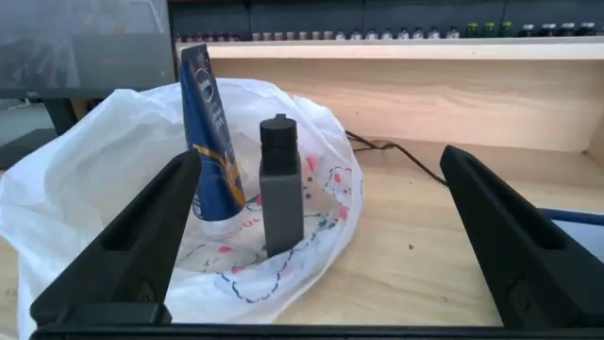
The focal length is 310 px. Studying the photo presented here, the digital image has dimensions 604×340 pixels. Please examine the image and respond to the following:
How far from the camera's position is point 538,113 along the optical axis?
20.41 inches

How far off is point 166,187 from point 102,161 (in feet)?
0.907

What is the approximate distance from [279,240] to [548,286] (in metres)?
0.226

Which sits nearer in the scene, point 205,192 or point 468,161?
point 468,161

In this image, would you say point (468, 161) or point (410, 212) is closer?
point (468, 161)

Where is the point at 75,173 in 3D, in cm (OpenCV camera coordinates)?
(-20.9, 0.2, 28.3)

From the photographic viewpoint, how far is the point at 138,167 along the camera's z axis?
36.9cm

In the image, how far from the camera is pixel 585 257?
0.242ft

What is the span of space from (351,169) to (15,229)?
296 mm

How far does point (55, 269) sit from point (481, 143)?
628 mm

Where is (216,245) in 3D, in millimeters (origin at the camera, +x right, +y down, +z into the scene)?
(-91, 80, 333)

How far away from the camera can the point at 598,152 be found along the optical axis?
48.1 centimetres

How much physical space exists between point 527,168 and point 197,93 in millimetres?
497

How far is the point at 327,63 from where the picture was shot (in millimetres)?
568

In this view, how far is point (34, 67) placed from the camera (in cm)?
53.6

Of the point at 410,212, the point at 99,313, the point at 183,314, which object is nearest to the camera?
the point at 99,313

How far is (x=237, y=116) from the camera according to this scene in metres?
0.386

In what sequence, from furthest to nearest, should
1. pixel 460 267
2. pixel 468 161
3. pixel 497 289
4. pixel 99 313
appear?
pixel 460 267 → pixel 468 161 → pixel 497 289 → pixel 99 313

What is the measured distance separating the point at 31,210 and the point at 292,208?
0.208 m

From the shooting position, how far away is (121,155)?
1.126 feet

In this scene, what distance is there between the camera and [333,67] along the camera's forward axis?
1.872ft

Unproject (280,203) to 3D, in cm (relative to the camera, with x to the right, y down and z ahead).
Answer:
(-1.7, 2.7, 26.2)

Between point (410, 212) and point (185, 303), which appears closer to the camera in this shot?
point (185, 303)
